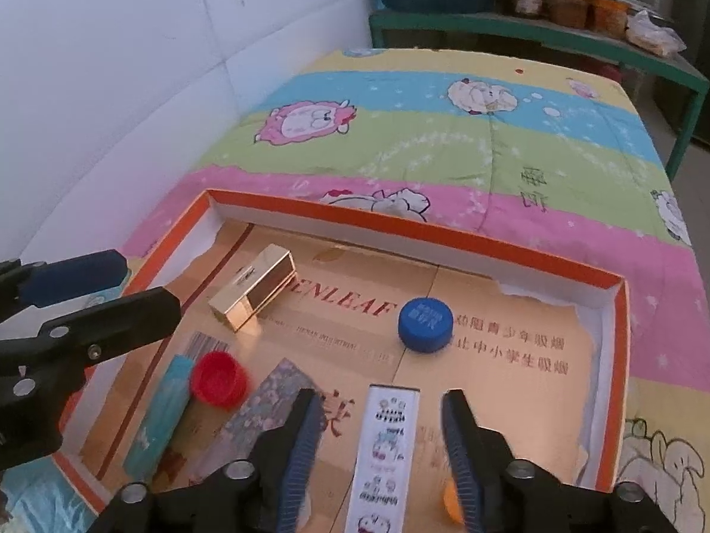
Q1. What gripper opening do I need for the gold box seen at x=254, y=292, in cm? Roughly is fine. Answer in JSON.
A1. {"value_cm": 3}

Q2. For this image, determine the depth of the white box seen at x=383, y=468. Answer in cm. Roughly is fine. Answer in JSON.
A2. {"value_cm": 15}

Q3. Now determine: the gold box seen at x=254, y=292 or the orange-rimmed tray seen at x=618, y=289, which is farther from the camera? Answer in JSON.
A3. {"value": "gold box"}

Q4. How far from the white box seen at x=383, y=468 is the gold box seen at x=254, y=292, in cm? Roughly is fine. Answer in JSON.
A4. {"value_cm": 13}

